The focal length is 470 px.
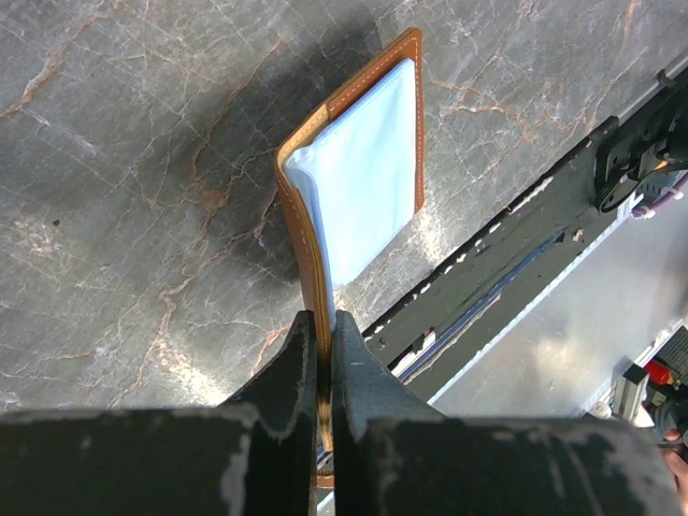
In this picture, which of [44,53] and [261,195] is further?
[261,195]

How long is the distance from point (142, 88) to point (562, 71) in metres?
0.250

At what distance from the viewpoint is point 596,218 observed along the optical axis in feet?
1.336

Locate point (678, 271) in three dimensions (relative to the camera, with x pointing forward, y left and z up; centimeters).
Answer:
(64.6, -46.0, -1.9)

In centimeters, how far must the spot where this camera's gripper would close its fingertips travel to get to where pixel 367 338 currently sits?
15.0

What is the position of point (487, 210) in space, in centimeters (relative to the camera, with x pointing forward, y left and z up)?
(30.9, -9.4, 3.1)

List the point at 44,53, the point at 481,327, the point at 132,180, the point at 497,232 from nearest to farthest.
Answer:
1. the point at 44,53
2. the point at 132,180
3. the point at 497,232
4. the point at 481,327

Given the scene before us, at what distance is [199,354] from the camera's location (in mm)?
221

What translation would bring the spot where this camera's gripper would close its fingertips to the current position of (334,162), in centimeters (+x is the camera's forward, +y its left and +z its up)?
(1.2, -0.3, 5.2)

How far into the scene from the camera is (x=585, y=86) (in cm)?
31.1

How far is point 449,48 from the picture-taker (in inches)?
8.90

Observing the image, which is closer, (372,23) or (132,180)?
(132,180)

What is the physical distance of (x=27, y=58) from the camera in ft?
0.435

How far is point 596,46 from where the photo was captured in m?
0.297

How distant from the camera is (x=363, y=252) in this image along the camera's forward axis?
0.211 metres

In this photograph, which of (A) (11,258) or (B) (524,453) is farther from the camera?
(A) (11,258)

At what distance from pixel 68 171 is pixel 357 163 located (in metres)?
0.100

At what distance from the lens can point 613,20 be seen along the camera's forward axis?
0.969ft

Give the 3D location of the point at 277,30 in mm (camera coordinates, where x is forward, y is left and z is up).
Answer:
(173, 25, 85)

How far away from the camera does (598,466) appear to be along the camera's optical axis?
3.1 cm

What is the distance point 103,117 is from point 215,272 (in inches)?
3.10

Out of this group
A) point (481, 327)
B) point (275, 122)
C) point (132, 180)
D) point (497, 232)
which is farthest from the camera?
point (481, 327)

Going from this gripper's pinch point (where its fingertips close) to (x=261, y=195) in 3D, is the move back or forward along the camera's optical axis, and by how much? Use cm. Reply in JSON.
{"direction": "forward", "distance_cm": 5.2}

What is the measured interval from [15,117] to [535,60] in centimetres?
25.7

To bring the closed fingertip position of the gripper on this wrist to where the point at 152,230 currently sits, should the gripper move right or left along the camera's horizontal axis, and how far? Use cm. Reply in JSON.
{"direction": "left", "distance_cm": 6.9}

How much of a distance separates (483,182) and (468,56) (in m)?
0.081

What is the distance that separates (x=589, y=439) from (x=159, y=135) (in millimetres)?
166
